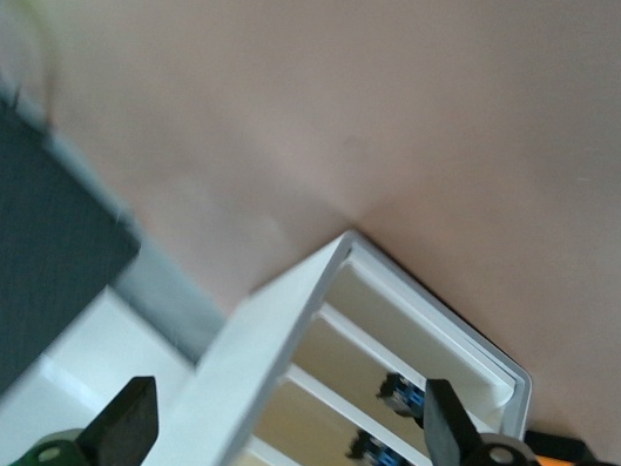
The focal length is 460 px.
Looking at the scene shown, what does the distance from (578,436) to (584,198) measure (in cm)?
39.5

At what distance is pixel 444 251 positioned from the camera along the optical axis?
17.10 inches

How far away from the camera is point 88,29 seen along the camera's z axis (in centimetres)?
46.1

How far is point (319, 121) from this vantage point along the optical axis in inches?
15.48

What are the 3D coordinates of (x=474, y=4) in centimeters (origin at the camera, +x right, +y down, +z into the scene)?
(9.6, -13.4, 26.2)

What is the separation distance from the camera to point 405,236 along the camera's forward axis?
1.469 ft

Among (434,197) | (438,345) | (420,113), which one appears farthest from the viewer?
(438,345)

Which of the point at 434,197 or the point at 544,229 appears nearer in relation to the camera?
the point at 544,229

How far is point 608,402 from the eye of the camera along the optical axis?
0.477m

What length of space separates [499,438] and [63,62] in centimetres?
58.8

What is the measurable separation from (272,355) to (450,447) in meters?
0.291

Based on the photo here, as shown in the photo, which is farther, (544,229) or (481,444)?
(544,229)

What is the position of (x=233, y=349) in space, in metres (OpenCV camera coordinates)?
(-0.095, 0.143, 0.562)

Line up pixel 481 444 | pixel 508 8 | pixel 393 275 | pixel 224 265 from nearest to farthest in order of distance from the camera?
pixel 481 444
pixel 508 8
pixel 393 275
pixel 224 265

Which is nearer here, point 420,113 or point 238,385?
point 420,113

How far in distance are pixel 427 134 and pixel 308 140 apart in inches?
4.62

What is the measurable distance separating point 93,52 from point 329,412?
1.459ft

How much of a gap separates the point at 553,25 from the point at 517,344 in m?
0.345

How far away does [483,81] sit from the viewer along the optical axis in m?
0.294

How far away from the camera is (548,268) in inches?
15.02

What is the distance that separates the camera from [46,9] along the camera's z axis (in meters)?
0.473

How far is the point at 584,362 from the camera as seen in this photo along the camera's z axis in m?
0.448

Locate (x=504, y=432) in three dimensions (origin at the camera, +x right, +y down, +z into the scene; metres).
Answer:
(0.209, 0.215, 0.484)
